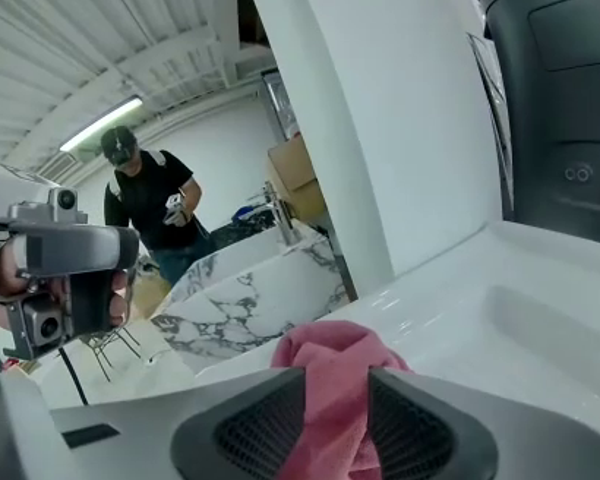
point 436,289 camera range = 22.4 cm
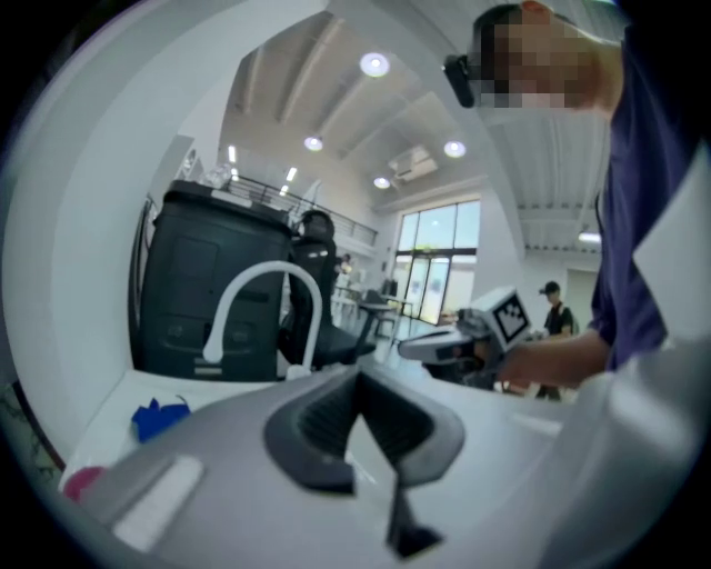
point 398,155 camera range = 445.7 cm
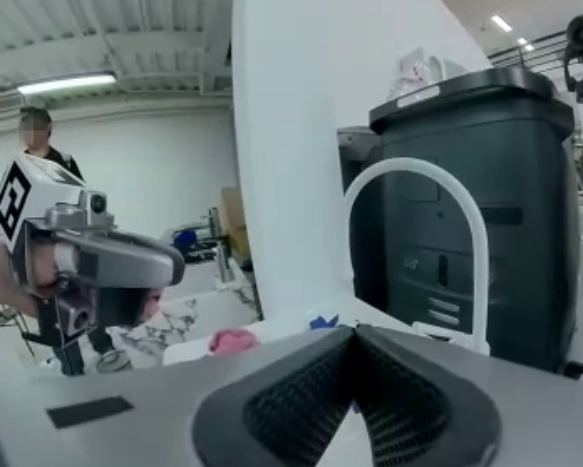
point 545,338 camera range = 39.9 cm
